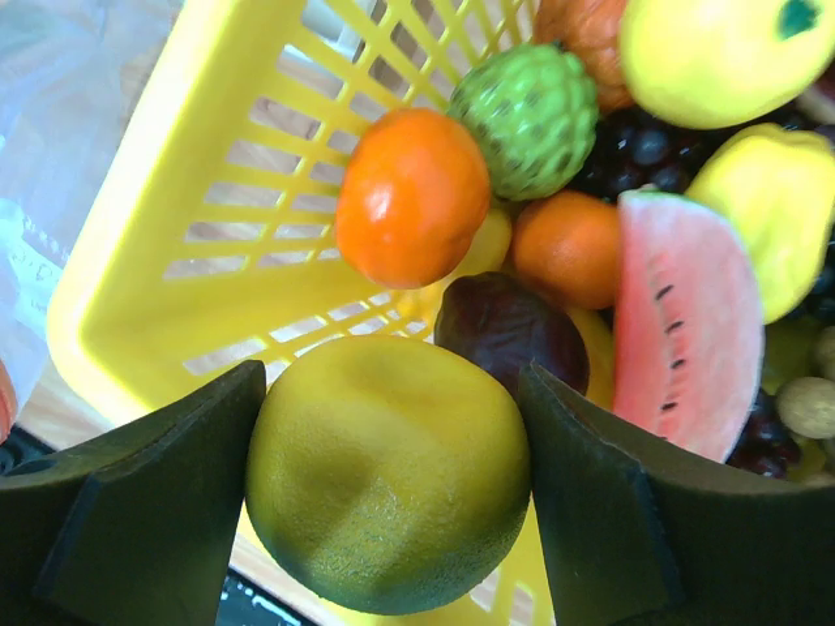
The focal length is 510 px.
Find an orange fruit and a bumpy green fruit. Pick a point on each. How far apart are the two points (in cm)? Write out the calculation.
Orange fruit: at (412, 205), depth ≈ 20.5 cm
Bumpy green fruit: at (526, 103), depth ≈ 23.2 cm
Offset in the image plane ≈ 7.4 cm
Depth offset = 23.2 − 20.5 = 2.7 cm
Straight-line distance = √(offset in the image plane² + depth offset²) = √(7.4² + 2.7²) = 7.9 cm
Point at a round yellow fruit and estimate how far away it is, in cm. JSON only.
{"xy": [389, 462], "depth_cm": 11.0}
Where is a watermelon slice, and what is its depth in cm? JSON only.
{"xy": [688, 318], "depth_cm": 19.8}
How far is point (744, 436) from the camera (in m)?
0.25
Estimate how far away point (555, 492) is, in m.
0.11
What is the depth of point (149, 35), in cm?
39.3
